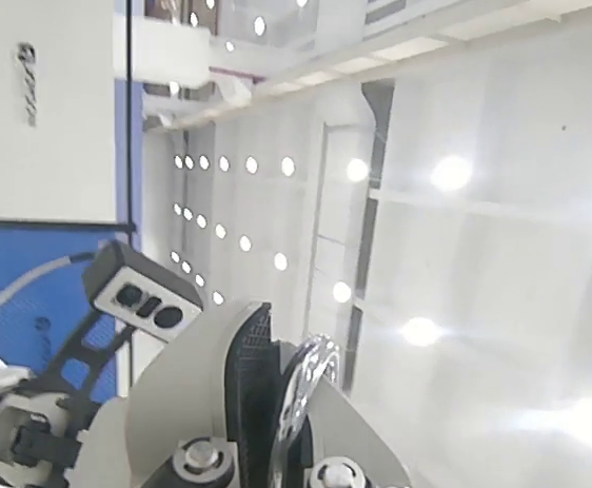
[request] Tell me the distance from the viewpoint to the spot at (361, 476).
[reply] ~0.3 ft
[request] Say the depth of the spot at (511, 290).
[reply] ~12.4 ft
[request] Checking: how far is the spot at (553, 394) from the spot at (59, 408)?
[reply] ~12.2 ft
[request] Which is at less depth: the spot at (553, 394) or the spot at (59, 408)?
[reply] The spot at (59, 408)
[request] Which is further off, the spot at (340, 184) or the spot at (517, 239)?
[reply] The spot at (340, 184)
[request] Distance from the spot at (517, 239) to the spot at (511, 290)?
[reply] ~1.2 ft
[request] How far does the spot at (322, 71) lie from the point of view of this shot?
[reply] ~17.7 ft
